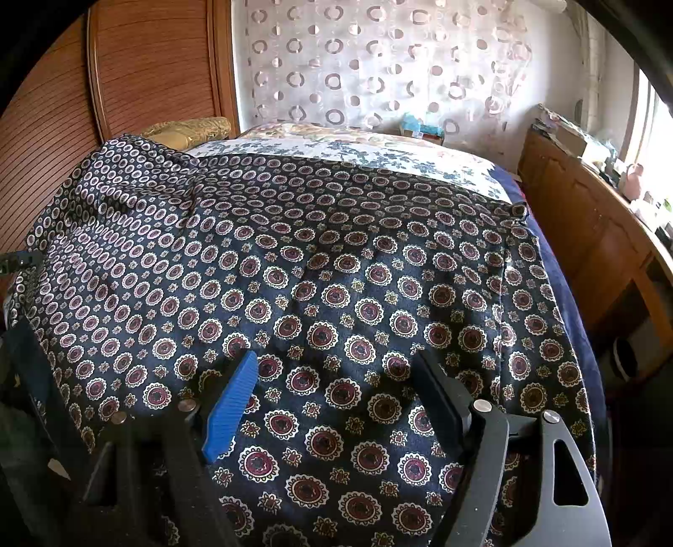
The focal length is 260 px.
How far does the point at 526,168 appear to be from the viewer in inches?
54.95

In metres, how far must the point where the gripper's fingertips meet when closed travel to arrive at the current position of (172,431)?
0.09

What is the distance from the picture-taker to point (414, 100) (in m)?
1.48

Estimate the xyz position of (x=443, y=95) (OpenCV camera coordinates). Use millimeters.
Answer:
(770, -1378, 1376)

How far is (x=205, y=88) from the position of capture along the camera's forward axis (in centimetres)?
86.2

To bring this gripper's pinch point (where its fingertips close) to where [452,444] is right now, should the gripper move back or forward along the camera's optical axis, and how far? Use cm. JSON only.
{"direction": "back", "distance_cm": 6.2}

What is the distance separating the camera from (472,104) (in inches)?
52.59

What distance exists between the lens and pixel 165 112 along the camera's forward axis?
0.72 metres

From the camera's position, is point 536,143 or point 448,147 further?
point 448,147

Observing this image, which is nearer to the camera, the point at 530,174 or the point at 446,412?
the point at 446,412

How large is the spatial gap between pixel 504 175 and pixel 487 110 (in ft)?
2.65

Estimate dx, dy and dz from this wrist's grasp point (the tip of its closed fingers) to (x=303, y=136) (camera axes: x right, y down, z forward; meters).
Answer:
(-0.165, -0.817, 1.050)

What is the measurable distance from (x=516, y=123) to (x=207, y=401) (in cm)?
224.4

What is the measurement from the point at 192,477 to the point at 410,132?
6.310ft

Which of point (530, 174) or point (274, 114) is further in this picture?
point (274, 114)

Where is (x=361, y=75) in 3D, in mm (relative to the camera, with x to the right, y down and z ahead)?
(190, -1533, 1420)

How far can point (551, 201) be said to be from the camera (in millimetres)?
1108

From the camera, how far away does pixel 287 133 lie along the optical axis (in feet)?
3.94

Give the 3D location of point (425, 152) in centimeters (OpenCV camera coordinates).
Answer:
(43.7, -66.0, 109.7)

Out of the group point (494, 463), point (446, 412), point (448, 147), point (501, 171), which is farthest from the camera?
point (448, 147)

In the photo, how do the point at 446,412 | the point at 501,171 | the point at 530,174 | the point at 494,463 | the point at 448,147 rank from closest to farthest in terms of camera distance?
1. the point at 494,463
2. the point at 446,412
3. the point at 501,171
4. the point at 530,174
5. the point at 448,147

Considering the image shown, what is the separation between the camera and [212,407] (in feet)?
0.24

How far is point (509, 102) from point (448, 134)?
0.59 m

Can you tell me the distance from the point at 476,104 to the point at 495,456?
210.3 cm

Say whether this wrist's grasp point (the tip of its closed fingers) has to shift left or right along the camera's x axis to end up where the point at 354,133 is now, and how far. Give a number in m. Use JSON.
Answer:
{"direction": "right", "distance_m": 0.101}

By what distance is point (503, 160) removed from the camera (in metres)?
1.55

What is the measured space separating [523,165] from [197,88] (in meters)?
2.17
